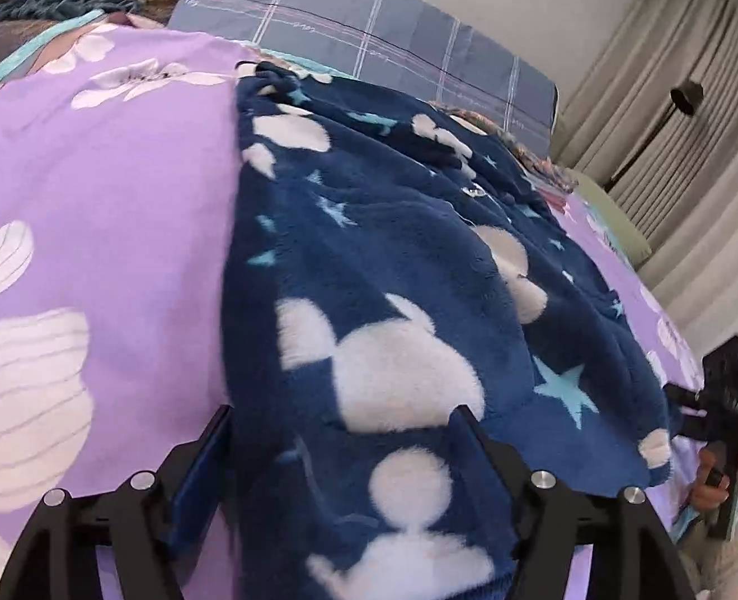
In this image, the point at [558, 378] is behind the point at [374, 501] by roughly 8 cm.
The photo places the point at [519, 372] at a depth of 15 cm.
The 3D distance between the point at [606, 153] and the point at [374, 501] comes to 176 cm.
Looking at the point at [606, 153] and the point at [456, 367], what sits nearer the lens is the point at [456, 367].
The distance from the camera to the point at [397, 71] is 92 cm.
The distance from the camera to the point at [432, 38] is 94 cm.
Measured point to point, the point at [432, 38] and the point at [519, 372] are 125 cm apart.
